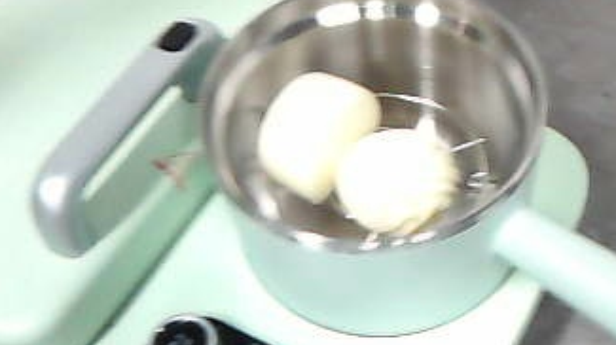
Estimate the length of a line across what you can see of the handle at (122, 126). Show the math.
Actual size ≈ 13.3 cm
Edges: (44, 239), (196, 21)
Size in pixels = √((196 - 44)² + (239 - 21)²) = 266 px
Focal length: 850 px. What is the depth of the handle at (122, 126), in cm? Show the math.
Depth = focal length · actual size / size in pixels = 850 · 13.3 / 266 = 42.5 cm
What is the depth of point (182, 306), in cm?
43.4
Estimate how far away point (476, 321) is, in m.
0.425
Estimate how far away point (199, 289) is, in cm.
43.8
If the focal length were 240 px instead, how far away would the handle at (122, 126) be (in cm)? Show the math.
Depth = focal length · actual size / size in pixels = 240 · 13.3 / 266 = 12.0 cm
